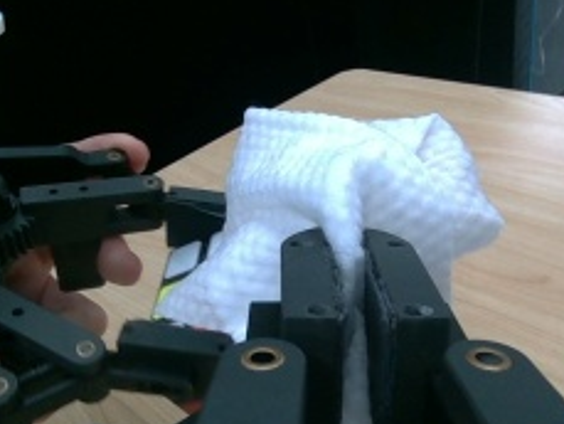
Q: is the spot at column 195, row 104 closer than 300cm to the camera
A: Yes.
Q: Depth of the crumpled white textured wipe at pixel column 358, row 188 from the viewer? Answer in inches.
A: Estimated at 4in.
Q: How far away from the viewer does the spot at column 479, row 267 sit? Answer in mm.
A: 333mm from the camera.
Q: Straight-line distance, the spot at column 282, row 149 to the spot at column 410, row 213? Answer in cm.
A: That's roughly 4cm.
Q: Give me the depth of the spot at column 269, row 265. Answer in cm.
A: The spot at column 269, row 265 sits about 12cm away.
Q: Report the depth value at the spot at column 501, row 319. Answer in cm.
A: The spot at column 501, row 319 sits about 29cm away.
